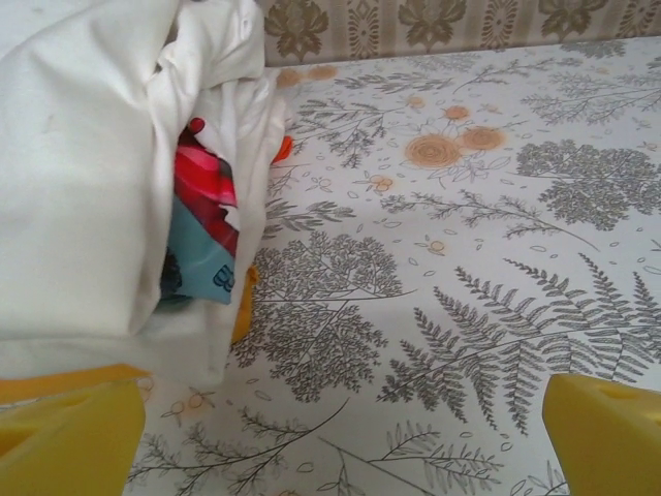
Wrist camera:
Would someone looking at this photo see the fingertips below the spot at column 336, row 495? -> No
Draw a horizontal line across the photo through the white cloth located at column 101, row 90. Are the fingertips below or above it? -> Below
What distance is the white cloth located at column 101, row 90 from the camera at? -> 130 mm
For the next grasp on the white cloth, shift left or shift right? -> Left
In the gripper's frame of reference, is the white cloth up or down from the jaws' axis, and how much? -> 61 mm up
